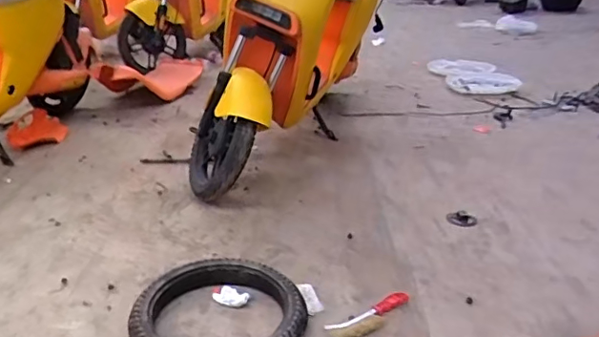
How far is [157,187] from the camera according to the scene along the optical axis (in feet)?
5.572

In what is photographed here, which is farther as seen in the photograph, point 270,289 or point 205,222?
point 205,222

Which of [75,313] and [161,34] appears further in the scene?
[161,34]

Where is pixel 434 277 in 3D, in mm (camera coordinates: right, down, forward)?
(328, 267, 1326)

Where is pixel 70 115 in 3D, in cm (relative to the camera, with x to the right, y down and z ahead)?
(-99.9, -22.8, 227.4)

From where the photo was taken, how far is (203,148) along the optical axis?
165.3 centimetres

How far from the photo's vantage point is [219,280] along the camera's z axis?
1.216 m

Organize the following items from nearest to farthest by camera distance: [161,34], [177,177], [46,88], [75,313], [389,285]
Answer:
[75,313] → [389,285] → [177,177] → [46,88] → [161,34]

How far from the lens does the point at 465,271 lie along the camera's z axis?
1367 mm

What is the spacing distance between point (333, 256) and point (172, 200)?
0.550m

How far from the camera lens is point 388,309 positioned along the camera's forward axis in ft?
3.855

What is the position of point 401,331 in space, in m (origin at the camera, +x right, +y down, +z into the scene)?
(0.210, 0.340, 1.121)

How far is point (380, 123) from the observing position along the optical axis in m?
2.366

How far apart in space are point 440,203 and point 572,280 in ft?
1.401

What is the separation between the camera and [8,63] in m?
1.785

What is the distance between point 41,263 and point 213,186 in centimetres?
53.3

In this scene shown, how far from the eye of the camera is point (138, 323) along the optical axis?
1032 millimetres

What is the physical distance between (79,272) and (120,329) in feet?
0.786

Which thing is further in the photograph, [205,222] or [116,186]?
[116,186]

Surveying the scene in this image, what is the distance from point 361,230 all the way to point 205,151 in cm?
54.2

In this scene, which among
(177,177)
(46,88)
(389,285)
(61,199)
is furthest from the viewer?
(46,88)

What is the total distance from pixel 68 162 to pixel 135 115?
559 millimetres

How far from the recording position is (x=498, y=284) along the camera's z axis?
1321 mm
